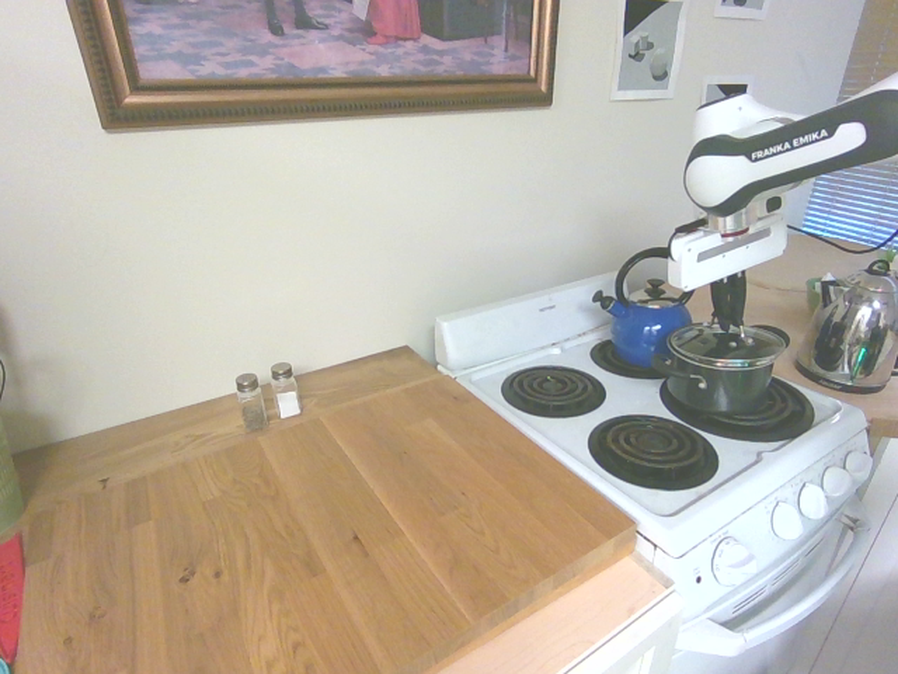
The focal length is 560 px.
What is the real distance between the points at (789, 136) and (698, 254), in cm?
25.0
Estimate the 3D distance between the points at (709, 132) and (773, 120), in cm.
8.0
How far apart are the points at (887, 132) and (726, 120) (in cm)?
25.0
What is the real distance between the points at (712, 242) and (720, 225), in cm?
2.7
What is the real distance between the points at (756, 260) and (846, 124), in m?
0.34
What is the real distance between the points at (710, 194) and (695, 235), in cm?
15.1
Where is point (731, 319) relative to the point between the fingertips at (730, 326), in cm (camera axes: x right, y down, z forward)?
-0.7, -1.1, -1.9
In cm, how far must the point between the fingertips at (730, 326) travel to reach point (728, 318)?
2.8
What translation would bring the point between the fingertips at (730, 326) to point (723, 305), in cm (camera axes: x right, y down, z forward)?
-2.5, -3.2, -2.8
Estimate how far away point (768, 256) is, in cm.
85.6
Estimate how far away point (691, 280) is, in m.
0.82
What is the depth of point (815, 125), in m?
0.56
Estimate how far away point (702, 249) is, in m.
0.81
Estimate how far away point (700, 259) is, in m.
0.82
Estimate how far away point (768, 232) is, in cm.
84.6
